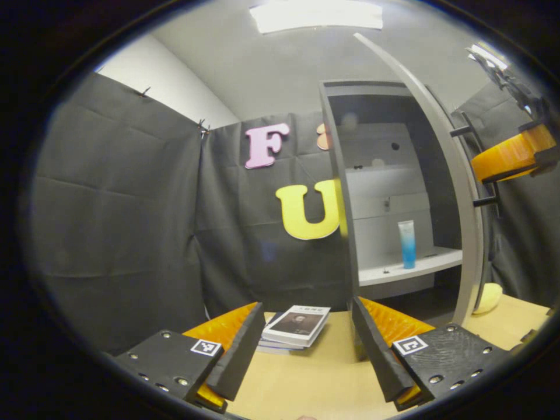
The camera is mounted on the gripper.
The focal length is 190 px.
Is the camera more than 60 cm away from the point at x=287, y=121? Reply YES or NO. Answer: YES.
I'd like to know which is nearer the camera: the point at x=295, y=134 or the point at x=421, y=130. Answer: point at x=421, y=130
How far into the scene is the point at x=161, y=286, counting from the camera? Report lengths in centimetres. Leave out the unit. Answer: 72.7
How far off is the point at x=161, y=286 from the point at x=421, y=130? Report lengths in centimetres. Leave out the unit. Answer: 144.2
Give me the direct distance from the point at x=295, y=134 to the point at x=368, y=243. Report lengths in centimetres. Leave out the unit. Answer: 92.0
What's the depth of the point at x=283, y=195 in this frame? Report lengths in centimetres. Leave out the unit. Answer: 106.5
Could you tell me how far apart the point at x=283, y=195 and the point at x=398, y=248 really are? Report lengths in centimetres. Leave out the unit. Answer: 68.8
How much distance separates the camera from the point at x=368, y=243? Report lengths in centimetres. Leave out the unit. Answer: 65.3
